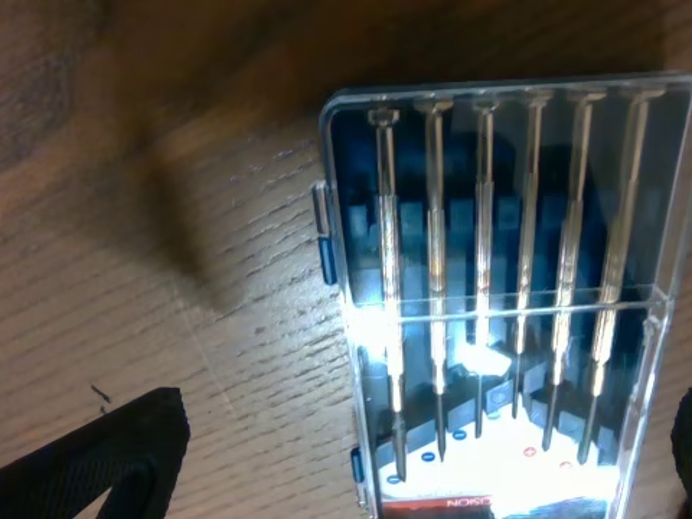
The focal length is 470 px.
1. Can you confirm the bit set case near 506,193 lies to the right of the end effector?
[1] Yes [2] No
[1] Yes
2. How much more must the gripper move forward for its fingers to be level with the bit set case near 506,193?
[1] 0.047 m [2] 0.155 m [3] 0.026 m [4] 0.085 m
[3] 0.026 m
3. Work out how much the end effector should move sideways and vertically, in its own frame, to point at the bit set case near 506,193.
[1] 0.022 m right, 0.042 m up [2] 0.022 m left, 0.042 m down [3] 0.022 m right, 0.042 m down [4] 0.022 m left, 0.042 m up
[1] 0.022 m right, 0.042 m up
